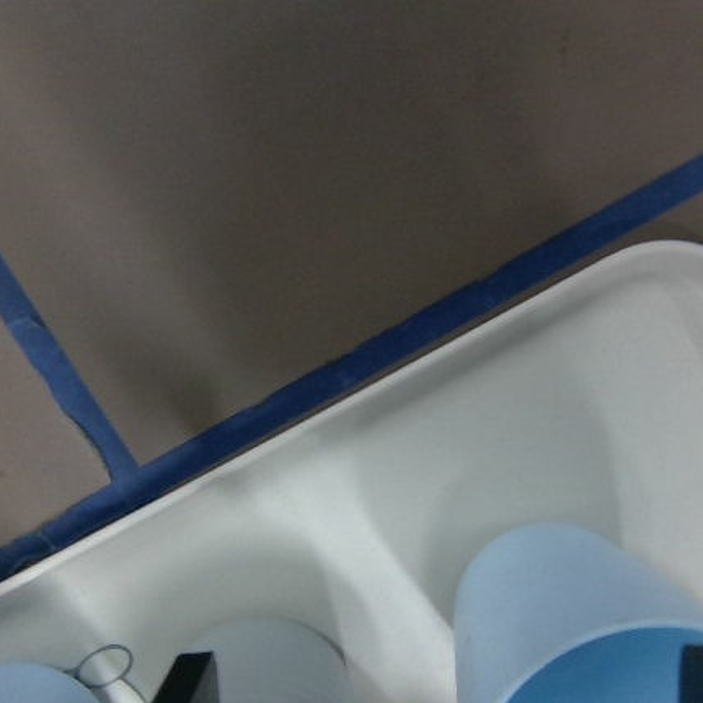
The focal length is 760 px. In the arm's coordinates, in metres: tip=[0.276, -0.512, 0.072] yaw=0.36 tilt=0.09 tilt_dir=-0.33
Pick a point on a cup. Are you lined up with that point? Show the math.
Cup: at (573, 632)
Spot straight below the gripper: (408, 537)
Gap right in the picture ≈ 0.030 m
Gap up in the picture ≈ 0.003 m
Picture right, in the arm's axes = (cos(yaw), sin(yaw)) = (cos(0.36), sin(0.36)) = (0.936, 0.352)
Picture up, in the arm's axes = (-sin(yaw), cos(yaw)) = (-0.352, 0.936)
Move = gap right × picture right + gap up × picture up = 0.030 × (0.936, 0.352) + 0.003 × (-0.352, 0.936) = (0.027, 0.013) m
Goal = tip + move = (0.276, -0.512) + (0.027, 0.013) = (0.303, -0.499) m
Length of the move = √(0.027² + 0.013²) = 0.030 m
Lined up (within 0.02 m)? 0.030 ≥ 0.02, so no
